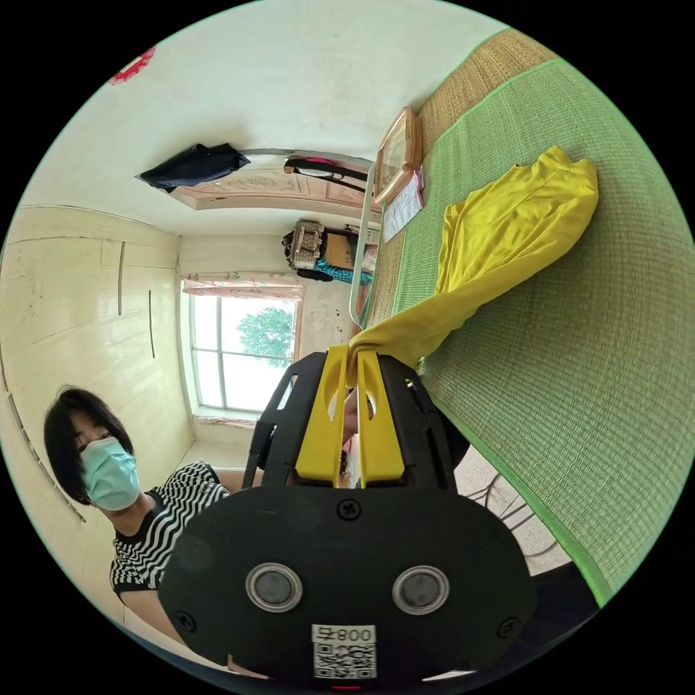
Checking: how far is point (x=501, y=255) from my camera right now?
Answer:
The camera is separated from point (x=501, y=255) by 0.239 meters.
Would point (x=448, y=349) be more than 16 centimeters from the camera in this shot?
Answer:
yes
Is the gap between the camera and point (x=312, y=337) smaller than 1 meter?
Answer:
no
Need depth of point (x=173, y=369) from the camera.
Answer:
Looking through the camera, point (x=173, y=369) is about 2.766 meters away.
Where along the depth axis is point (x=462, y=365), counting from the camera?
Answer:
From the viewpoint of this photo, point (x=462, y=365) is 0.311 meters away.
